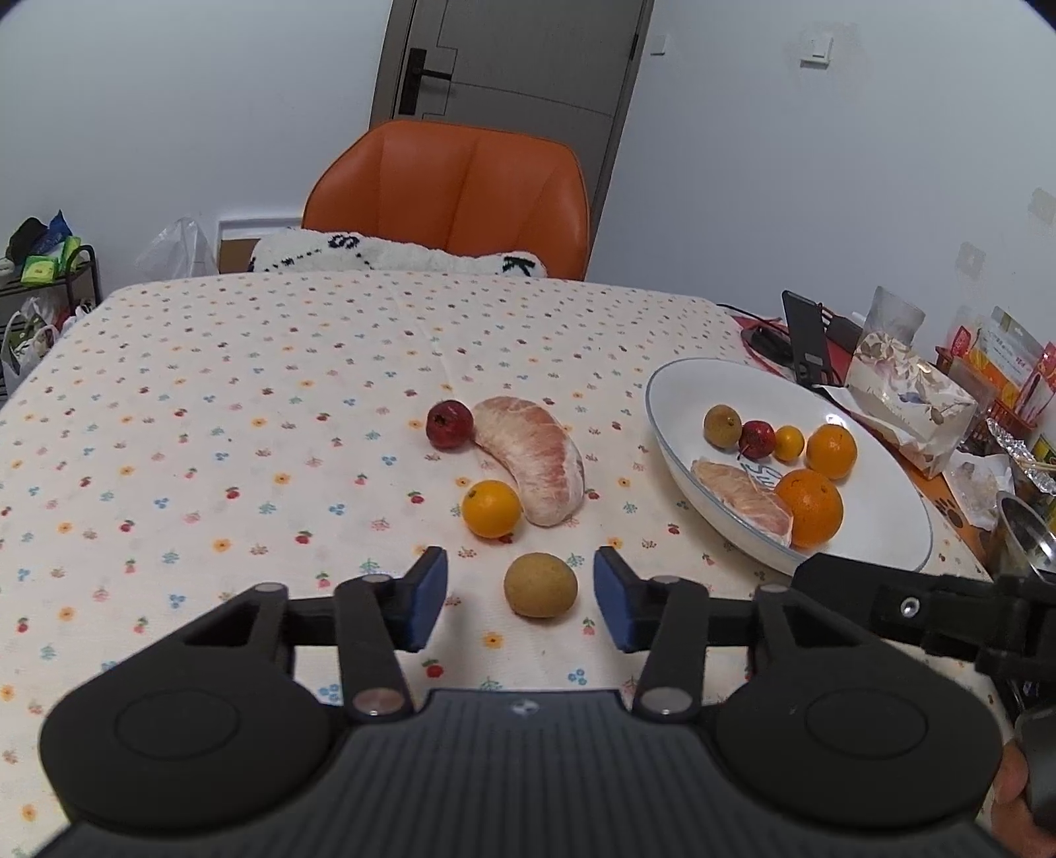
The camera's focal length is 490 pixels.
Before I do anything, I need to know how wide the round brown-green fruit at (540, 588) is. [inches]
1.1 in.
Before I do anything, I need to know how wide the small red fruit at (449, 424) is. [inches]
1.0 in.
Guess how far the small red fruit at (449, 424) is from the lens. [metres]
0.247 m.
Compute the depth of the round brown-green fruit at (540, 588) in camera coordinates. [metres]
0.173 m.
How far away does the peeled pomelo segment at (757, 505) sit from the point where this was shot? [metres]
0.216 m.
